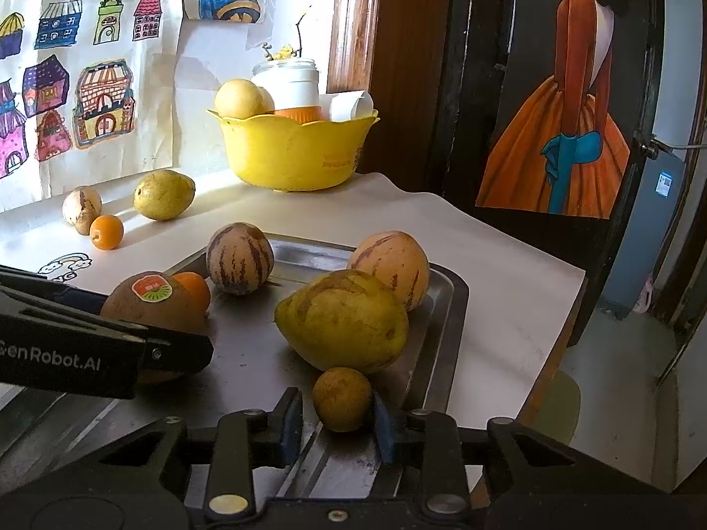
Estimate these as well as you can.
- Suppose someone at the camera is told the yellow fruit @ x=393, y=256 is leftward of the green fruit @ x=164, y=195. Were they told the truth?
= no
- Answer true or false: the green fruit @ x=164, y=195 is to the right of the yellow fruit @ x=393, y=256.
= false
